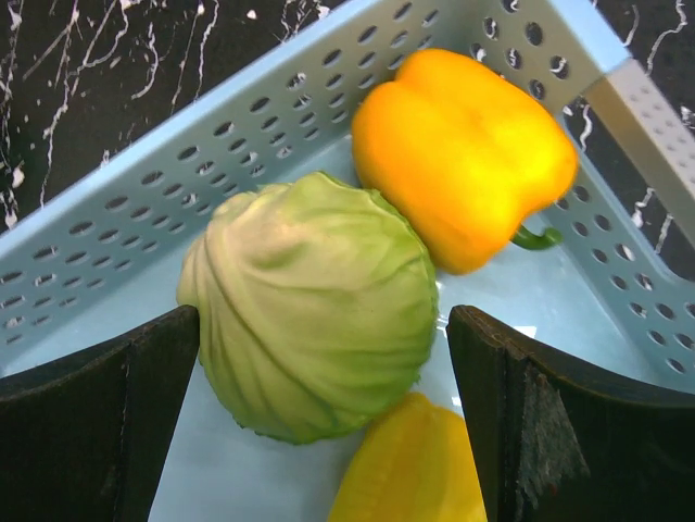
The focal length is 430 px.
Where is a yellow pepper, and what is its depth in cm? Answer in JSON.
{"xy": [462, 151], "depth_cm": 14.7}
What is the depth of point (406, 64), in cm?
16.2
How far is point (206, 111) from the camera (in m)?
0.13
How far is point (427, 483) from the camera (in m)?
0.16
